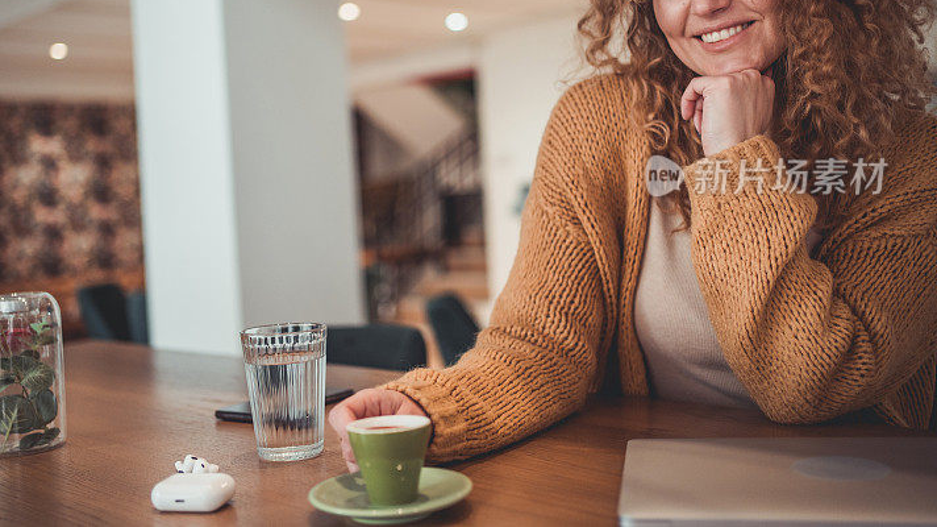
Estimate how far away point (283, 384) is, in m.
0.98
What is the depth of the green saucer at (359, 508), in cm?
77.1
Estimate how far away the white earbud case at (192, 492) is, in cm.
83.2
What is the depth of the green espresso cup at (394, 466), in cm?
75.1
